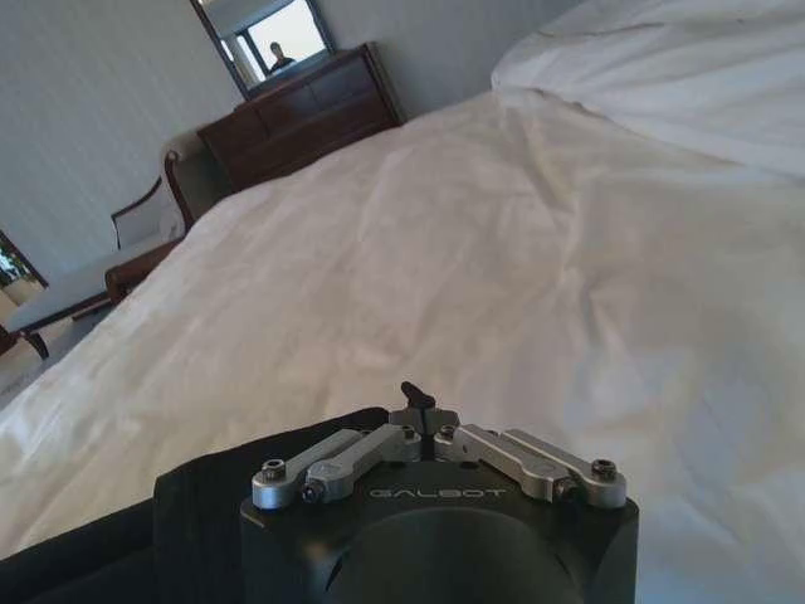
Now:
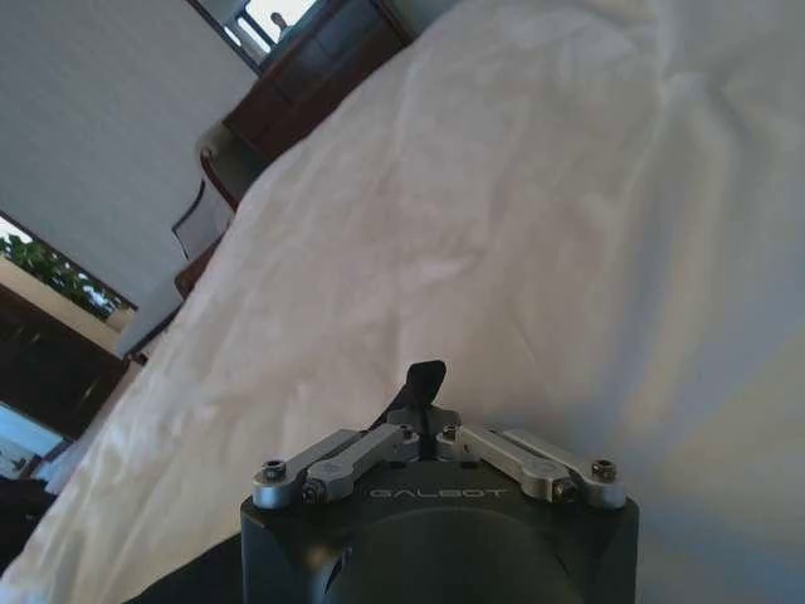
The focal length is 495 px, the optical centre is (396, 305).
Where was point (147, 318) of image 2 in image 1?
[56, 299]
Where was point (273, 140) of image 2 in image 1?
[242, 162]
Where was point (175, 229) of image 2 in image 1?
[115, 217]
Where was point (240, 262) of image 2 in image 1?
[190, 286]
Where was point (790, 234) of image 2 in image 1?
[594, 413]
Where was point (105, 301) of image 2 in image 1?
[10, 267]
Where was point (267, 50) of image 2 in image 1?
[259, 78]
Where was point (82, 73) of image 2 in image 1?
[65, 41]
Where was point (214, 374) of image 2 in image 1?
[145, 391]
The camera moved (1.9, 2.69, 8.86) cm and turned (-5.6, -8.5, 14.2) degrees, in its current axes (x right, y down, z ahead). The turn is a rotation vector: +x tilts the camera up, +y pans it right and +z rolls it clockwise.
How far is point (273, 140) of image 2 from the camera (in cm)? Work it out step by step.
Same point in image 1: (242, 162)
Lens distortion: small
Without the rotation = (242, 162) rotated by (5.6, 8.5, -14.2) degrees = (280, 149)
Disparity in y = 149 - 140 = 9 px, too small to triangulate
Estimated depth ~ 303.8 cm
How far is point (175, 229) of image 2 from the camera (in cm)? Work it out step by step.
Same point in image 1: (115, 217)
Lens distortion: small
Without the rotation = (115, 217) rotated by (5.6, 8.5, -14.2) degrees = (184, 234)
Disparity in x = 184 - 175 = 9 px, too small to triangulate
Estimated depth ~ 387.3 cm
